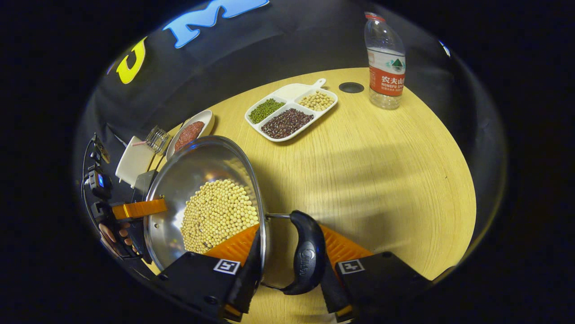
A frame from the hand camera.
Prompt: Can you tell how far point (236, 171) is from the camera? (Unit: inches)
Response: ~8.0 in

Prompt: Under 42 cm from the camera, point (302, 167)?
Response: yes

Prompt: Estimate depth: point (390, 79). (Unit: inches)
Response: ~5.2 in

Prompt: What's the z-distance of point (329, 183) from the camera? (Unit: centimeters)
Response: ~16.5 cm

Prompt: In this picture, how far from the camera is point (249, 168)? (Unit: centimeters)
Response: ~12.9 cm

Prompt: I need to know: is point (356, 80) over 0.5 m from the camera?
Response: no

